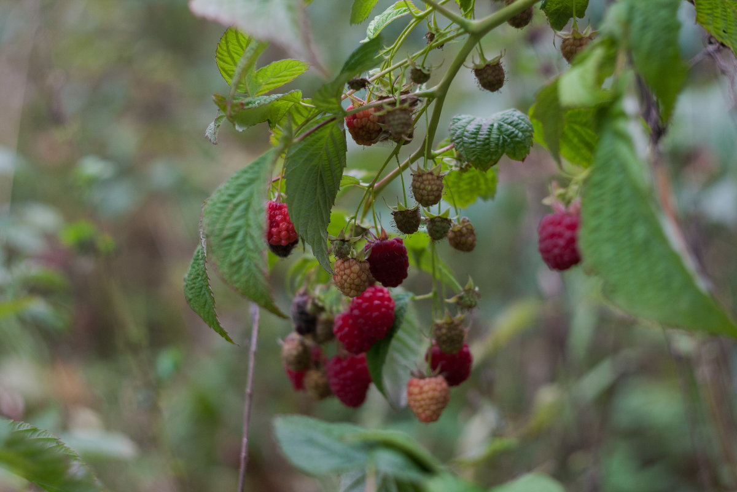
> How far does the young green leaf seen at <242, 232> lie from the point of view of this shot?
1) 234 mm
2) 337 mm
1
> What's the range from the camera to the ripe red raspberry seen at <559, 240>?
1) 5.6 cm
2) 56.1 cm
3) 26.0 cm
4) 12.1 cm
3
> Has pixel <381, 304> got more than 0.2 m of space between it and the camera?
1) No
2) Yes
2
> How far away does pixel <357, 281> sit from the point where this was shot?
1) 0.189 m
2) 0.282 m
2
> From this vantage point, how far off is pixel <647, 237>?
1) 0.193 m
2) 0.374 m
1
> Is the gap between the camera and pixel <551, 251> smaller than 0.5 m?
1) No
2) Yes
2
